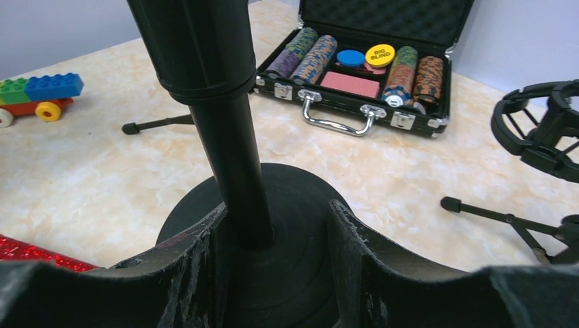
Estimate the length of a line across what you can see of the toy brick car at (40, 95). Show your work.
True span ≈ 5.8 cm
Edge pixels: (39, 78), (43, 119)
Span in pixels = √((43 − 39)² + (119 − 78)²) = 41 px
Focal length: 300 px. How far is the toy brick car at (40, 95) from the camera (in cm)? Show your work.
Depth = focal length × true span / span in pixels = 300 × 5.8 / 41 = 42.4 cm
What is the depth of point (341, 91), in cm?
43.1
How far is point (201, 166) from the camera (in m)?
0.38
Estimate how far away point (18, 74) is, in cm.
55.7
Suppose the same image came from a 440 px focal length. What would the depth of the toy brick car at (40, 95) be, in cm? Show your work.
Depth = focal length × true span / span in pixels = 440 × 5.8 / 41 = 62.2 cm
